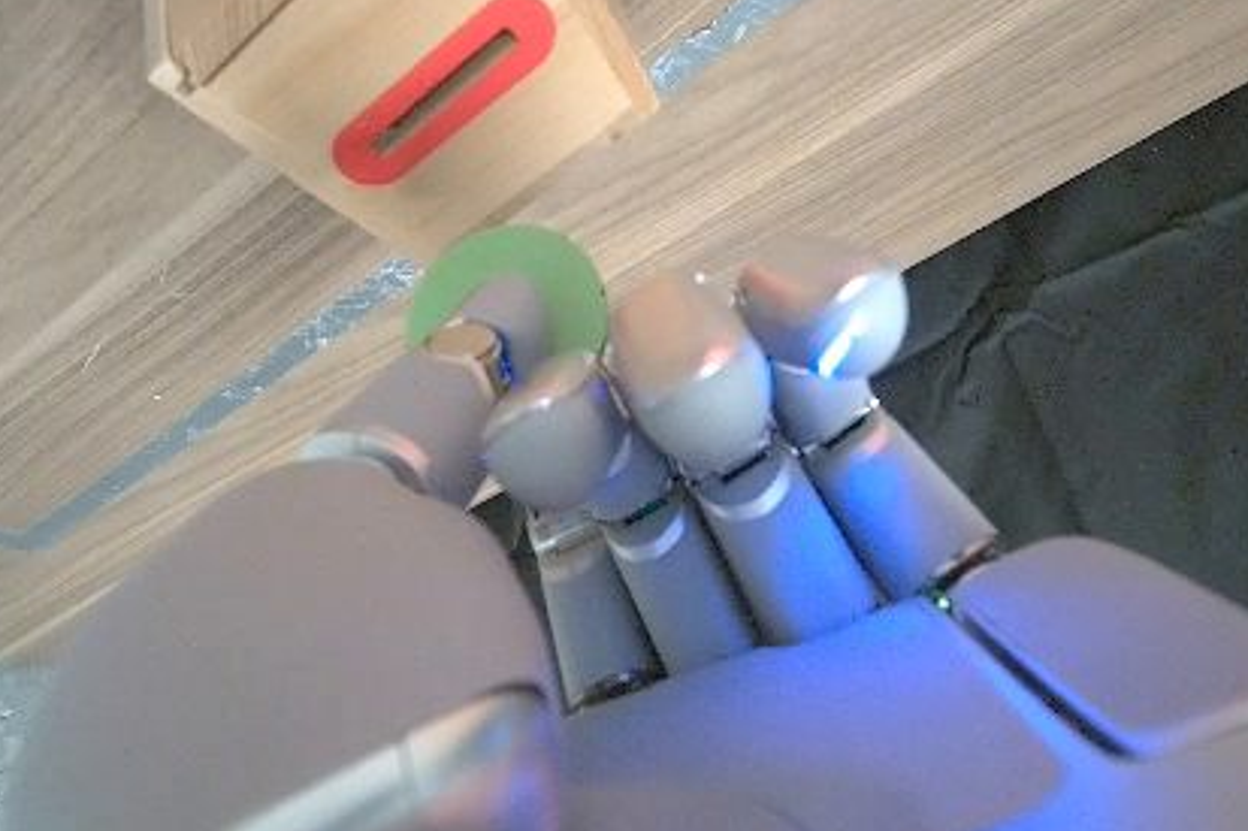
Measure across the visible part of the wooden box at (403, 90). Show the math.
True span ≈ 11.4 cm
Edge pixels: (164, 90), (651, 90)
Span in the image = 651 − 164 = 487 px
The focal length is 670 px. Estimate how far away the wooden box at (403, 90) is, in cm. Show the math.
Depth = focal length × true span / span in the image = 670 × 11.4 / 487 = 15.7 cm
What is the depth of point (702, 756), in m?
0.069
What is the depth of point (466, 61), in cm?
16.2
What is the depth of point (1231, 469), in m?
0.411
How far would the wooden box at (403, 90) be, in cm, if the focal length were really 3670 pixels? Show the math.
Depth = focal length × true span / span in the image = 3670 × 11.4 / 487 = 85.9 cm
